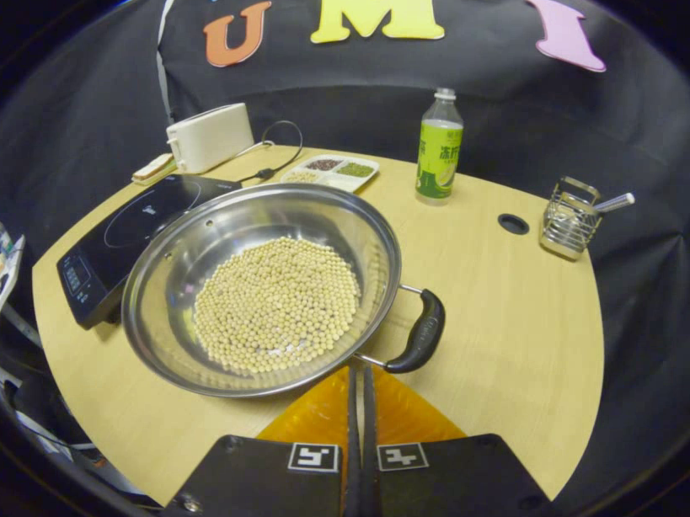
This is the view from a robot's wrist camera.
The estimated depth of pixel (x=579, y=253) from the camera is 27.8 cm.
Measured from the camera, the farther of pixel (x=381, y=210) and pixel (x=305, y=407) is pixel (x=381, y=210).
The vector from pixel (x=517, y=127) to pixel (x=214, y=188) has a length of 64.5 cm.
